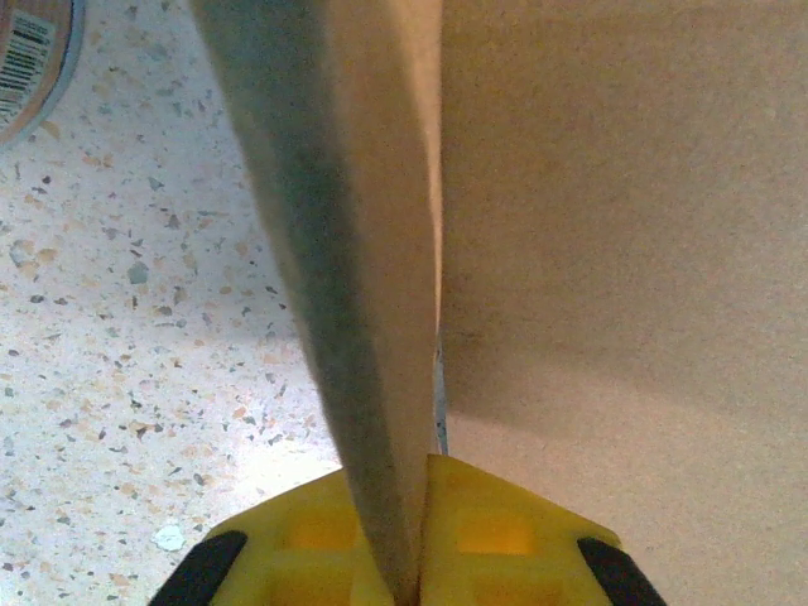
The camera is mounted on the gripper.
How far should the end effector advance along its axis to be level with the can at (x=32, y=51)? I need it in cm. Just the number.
2.7
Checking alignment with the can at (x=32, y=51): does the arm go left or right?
left
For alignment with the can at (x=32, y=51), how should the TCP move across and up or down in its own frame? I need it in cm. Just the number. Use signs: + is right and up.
-6.6, 7.3
